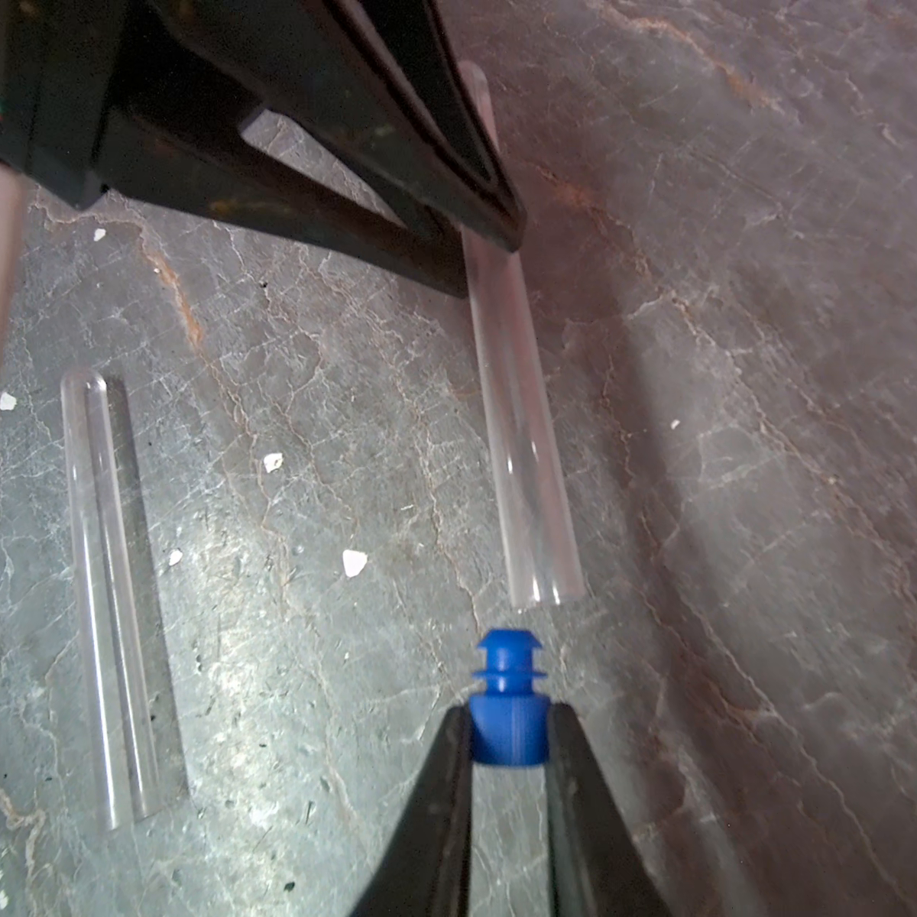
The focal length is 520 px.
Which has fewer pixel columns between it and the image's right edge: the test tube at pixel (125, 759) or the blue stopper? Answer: the blue stopper
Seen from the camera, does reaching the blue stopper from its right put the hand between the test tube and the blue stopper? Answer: no
